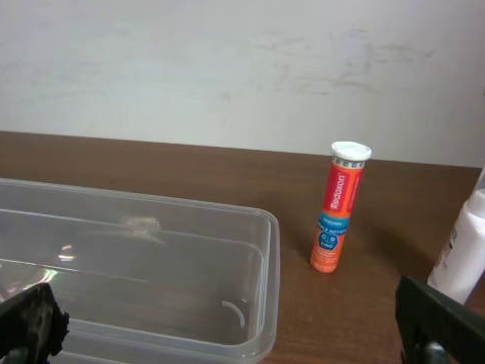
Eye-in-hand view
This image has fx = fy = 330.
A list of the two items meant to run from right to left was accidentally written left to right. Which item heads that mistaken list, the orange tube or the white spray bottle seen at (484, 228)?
the orange tube

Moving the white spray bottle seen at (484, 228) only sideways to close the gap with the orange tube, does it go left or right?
left

